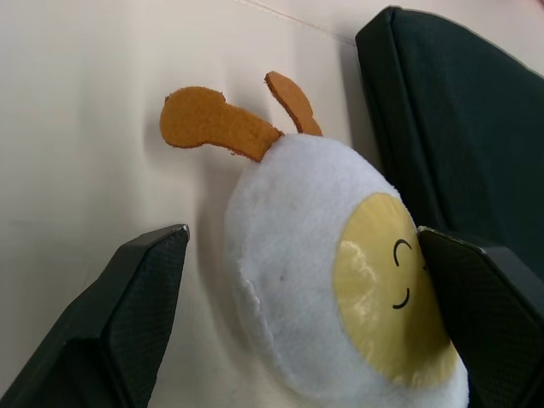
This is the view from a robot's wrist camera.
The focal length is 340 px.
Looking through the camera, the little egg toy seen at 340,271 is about 3.3 inches away.
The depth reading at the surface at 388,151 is 6.4 inches.
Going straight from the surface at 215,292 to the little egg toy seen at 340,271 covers 1.6 inches.
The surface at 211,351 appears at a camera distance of 3.7 inches.
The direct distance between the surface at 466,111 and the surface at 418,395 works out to 5.4 inches.
